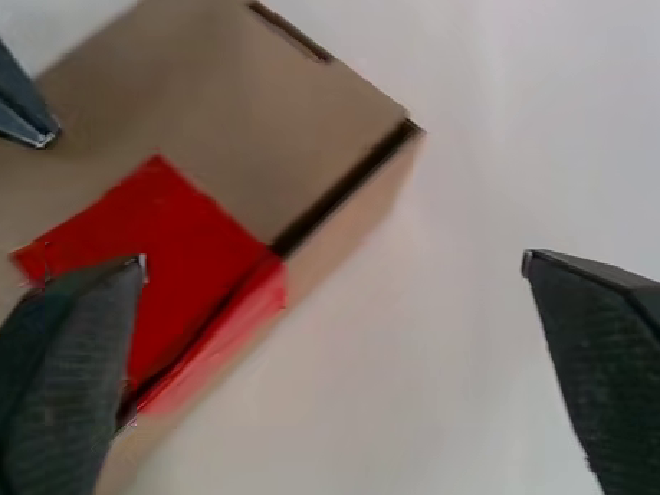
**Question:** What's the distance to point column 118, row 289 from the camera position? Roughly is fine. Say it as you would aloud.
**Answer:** nine centimetres

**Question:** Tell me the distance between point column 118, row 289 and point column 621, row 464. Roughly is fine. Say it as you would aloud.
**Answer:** eight centimetres

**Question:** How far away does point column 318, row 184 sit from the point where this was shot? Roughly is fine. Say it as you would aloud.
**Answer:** fifteen centimetres

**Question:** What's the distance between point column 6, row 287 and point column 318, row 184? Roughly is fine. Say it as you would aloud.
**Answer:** eight centimetres

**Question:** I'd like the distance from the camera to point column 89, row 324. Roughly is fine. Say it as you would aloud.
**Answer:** eight centimetres

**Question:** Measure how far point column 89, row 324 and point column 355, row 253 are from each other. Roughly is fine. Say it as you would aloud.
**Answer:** twelve centimetres

